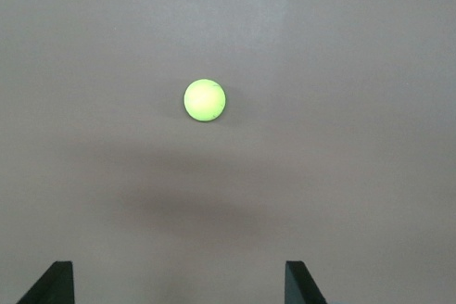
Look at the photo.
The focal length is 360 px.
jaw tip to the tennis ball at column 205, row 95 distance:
40.4 centimeters
